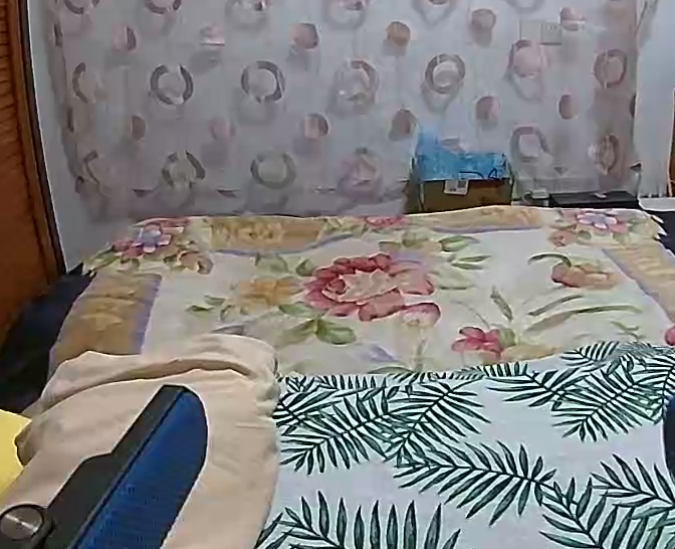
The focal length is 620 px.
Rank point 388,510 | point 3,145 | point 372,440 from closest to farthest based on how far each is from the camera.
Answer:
point 388,510 → point 372,440 → point 3,145

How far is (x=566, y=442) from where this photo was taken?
0.40m

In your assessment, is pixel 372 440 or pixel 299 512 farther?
pixel 372 440

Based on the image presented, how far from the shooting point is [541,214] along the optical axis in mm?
1510

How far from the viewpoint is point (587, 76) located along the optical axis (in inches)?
78.82

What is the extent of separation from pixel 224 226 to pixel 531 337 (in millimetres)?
775

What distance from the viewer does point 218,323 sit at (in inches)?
43.84

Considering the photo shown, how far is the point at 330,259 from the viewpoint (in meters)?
1.34

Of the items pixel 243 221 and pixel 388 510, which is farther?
pixel 243 221

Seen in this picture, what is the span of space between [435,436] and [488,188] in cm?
161.7

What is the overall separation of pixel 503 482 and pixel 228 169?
1904 mm

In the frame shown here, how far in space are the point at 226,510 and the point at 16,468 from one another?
26.2 cm

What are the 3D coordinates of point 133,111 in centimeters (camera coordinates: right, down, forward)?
(-72.5, -55.1, 205.1)

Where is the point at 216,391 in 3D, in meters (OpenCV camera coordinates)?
(-0.084, 0.080, 0.420)

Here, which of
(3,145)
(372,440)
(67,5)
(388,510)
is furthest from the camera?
(67,5)

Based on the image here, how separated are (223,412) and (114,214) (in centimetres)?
197.1

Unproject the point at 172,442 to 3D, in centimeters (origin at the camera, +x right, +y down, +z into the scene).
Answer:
(-3.2, 3.2, 11.2)

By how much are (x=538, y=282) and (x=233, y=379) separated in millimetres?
905

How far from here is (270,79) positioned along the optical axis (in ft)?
6.65

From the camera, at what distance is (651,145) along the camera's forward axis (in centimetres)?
212.1

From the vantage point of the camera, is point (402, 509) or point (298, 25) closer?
point (402, 509)

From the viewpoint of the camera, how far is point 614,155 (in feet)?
6.95

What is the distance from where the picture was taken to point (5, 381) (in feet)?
2.94
